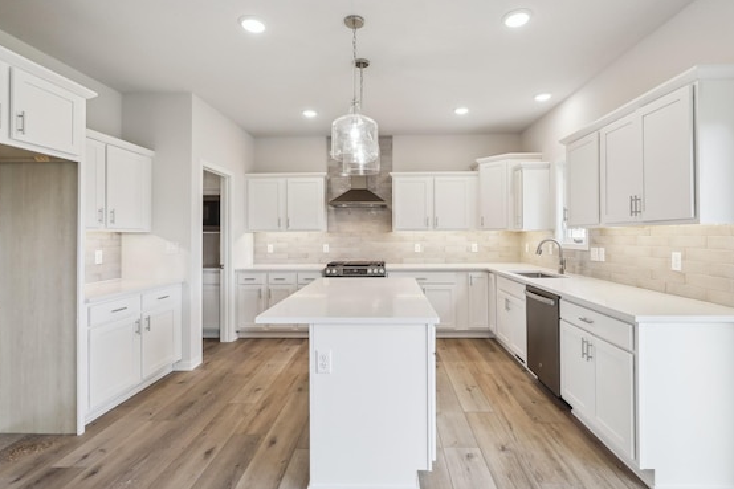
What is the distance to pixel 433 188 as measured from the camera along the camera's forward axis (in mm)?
4968

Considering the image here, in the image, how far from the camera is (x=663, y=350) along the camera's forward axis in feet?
6.40

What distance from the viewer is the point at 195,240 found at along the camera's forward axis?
3.67 m

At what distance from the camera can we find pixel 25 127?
6.77ft

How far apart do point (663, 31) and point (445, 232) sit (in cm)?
318

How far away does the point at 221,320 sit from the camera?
4.67m

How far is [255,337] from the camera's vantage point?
482 centimetres

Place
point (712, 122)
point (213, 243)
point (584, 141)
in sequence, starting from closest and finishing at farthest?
point (712, 122)
point (584, 141)
point (213, 243)

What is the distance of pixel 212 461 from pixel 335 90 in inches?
125

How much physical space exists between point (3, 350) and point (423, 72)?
373 cm

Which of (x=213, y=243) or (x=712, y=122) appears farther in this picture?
(x=213, y=243)

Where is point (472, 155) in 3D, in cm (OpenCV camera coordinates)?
(149, -127, 526)

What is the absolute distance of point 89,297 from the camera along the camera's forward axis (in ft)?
8.53

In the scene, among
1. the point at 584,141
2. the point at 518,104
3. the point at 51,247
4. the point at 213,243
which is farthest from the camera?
the point at 213,243

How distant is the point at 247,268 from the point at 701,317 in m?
4.25

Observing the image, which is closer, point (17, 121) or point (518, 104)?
point (17, 121)

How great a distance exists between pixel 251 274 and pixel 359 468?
126 inches

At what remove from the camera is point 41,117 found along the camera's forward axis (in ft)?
7.09

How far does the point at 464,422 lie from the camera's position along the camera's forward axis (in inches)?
105

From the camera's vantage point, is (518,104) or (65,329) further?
(518,104)

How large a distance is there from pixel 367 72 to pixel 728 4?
2.29m

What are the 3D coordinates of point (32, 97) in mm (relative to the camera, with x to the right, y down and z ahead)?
(-1940, -855, 2101)

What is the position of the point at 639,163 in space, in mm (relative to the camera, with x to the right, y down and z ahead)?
(1689, -506, 2325)
